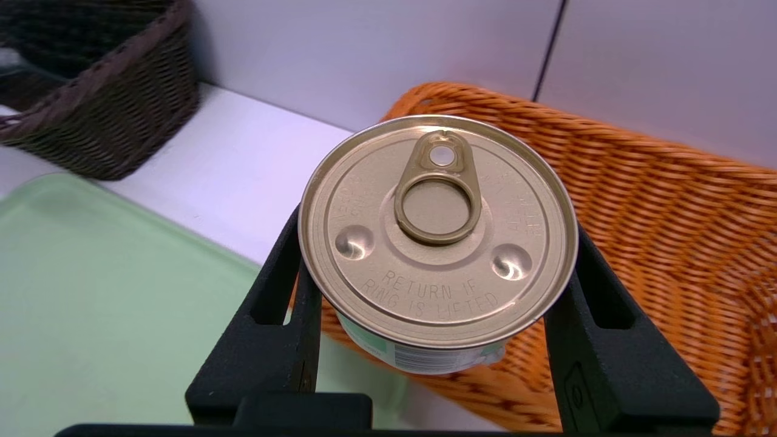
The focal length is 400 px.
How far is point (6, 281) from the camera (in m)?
0.30
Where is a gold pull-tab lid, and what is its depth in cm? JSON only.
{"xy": [441, 161], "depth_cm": 10.3}
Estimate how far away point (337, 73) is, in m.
0.34
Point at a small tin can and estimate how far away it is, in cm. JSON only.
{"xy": [438, 223], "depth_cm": 9.5}
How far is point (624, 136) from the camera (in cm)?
24.5
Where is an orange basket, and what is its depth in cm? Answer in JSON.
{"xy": [675, 205], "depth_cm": 25.0}
